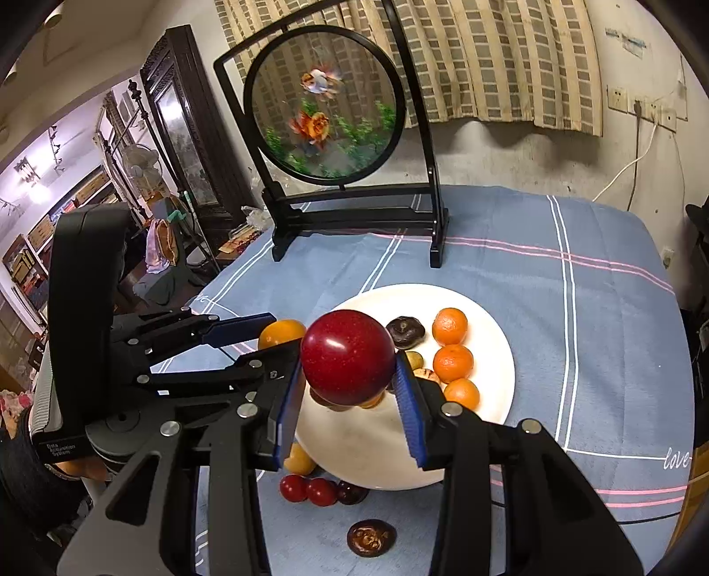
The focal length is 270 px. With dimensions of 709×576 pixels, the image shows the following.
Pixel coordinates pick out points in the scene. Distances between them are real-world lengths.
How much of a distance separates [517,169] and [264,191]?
2.946 feet

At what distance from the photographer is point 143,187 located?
7.281 feet

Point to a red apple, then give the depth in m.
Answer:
[348, 357], 0.098 m

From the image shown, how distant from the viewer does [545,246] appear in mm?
352

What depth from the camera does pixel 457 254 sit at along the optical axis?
1.387 ft

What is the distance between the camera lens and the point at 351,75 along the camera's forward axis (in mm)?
312

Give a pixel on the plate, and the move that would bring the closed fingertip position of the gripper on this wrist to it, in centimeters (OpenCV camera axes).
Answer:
(496, 350), offset (15.8, 3.0, 13.3)

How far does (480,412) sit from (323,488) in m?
0.173

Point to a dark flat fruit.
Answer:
[371, 537]

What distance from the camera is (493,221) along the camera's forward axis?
0.438 m

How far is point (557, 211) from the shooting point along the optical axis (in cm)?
39.3

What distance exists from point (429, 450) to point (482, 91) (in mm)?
945

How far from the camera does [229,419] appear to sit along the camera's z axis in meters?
0.069

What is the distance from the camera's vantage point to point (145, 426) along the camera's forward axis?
6.7 centimetres

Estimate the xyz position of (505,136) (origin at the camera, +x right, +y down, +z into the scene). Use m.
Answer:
(0.556, -0.552, 0.752)

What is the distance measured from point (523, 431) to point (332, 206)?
0.650 m

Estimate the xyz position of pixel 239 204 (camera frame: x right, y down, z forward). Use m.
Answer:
(-0.681, -0.521, 1.515)

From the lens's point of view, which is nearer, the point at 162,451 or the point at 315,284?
the point at 162,451

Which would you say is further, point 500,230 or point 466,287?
point 500,230

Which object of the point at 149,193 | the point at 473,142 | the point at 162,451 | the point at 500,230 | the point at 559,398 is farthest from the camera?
the point at 149,193
